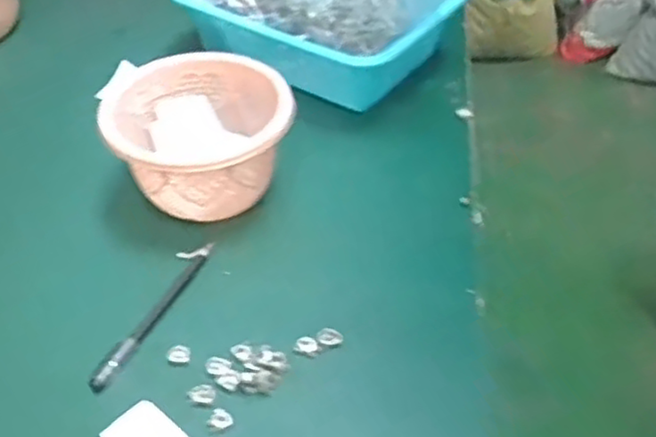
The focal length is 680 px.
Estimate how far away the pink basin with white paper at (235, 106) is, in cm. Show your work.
Opposite edges: (96, 115), (296, 115)
Actual span ≈ 16.8 cm
Apparent span = 296 − 96 = 200 px
Distance = focal length × actual span / apparent span = 680 × 16.8 / 200 = 57.1 cm
